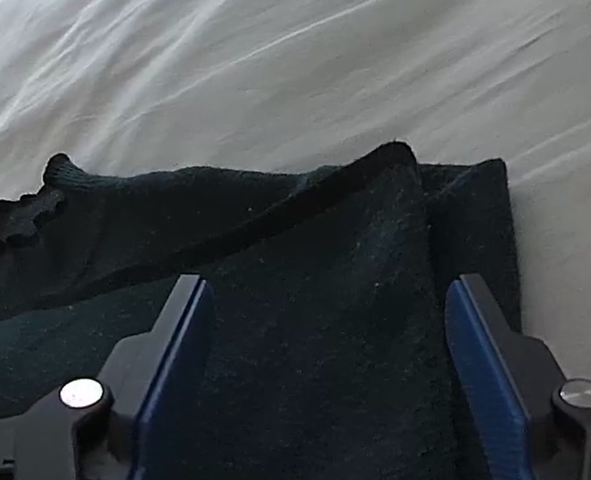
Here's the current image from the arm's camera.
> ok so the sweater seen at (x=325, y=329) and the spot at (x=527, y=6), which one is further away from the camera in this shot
The spot at (x=527, y=6).
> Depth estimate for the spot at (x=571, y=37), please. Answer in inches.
8 inches.
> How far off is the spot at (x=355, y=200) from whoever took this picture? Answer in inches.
8 inches.
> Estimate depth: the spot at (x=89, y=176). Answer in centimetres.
28 centimetres.
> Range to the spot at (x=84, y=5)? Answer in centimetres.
46 centimetres.
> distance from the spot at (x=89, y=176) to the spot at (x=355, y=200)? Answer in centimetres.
16 centimetres.
